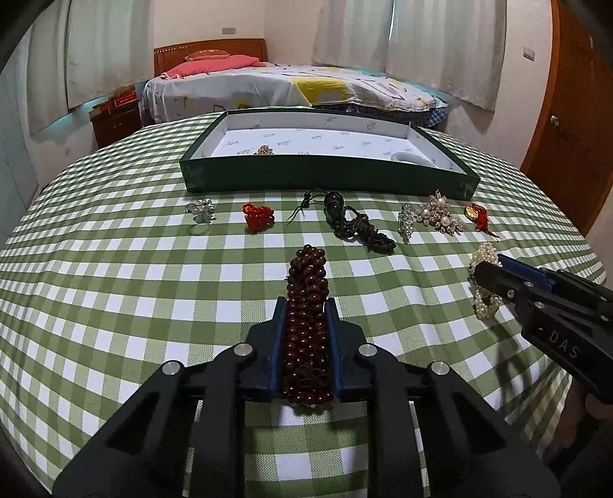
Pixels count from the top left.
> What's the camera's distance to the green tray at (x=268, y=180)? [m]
Looks like 0.207 meters.
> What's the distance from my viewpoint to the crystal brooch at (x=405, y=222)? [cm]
Depth: 18.8 centimeters.
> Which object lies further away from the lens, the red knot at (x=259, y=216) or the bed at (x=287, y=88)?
The bed sits farther back.
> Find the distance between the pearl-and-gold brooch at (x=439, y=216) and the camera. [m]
That's 0.192 meters.
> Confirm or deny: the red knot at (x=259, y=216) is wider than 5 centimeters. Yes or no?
No
